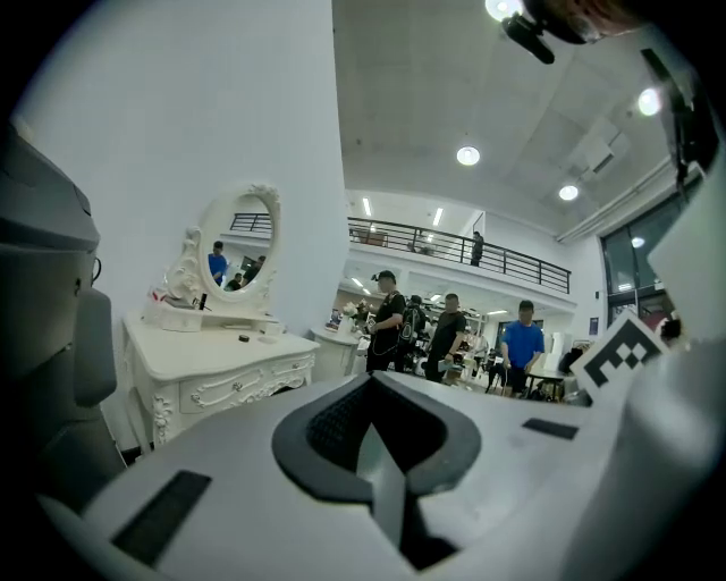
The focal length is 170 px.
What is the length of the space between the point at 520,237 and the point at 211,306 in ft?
18.60

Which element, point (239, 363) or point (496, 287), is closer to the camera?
point (239, 363)

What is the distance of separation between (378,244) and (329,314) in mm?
2642

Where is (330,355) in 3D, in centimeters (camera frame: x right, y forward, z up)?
(-32.8, 156.1, -63.9)

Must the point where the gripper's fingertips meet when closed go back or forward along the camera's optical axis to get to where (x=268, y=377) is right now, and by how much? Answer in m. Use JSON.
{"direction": "forward", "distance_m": 0.552}

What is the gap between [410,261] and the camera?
393.4 cm

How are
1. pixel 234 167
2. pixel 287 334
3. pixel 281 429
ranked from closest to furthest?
pixel 281 429 → pixel 234 167 → pixel 287 334

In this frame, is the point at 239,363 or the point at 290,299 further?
the point at 290,299

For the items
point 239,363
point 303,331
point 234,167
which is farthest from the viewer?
point 303,331

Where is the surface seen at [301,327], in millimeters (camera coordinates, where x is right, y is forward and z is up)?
(-631, 1617, -380)

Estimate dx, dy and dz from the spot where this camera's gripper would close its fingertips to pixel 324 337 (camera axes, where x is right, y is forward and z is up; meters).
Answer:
(-0.388, 1.464, -0.409)

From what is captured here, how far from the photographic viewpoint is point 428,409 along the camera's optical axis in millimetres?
64

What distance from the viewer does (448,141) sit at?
99.03 inches

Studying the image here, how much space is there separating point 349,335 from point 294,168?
168.6 centimetres

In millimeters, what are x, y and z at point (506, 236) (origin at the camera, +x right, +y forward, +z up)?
(3609, 3548, 1342)

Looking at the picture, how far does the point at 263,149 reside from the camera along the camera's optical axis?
0.71 m

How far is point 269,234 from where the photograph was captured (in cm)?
101.9

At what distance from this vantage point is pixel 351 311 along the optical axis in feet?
5.79

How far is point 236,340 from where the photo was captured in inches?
25.46

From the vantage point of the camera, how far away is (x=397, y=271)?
4.04 metres

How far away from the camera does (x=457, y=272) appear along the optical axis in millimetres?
3672

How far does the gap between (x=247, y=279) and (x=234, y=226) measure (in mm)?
333

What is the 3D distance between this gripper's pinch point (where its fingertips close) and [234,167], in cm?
103.5

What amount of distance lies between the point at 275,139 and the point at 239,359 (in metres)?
1.16

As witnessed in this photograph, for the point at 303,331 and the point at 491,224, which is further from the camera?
the point at 491,224

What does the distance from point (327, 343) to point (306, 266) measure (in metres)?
0.75

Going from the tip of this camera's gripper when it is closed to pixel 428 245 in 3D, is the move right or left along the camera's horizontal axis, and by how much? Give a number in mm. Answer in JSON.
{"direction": "right", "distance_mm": 1618}
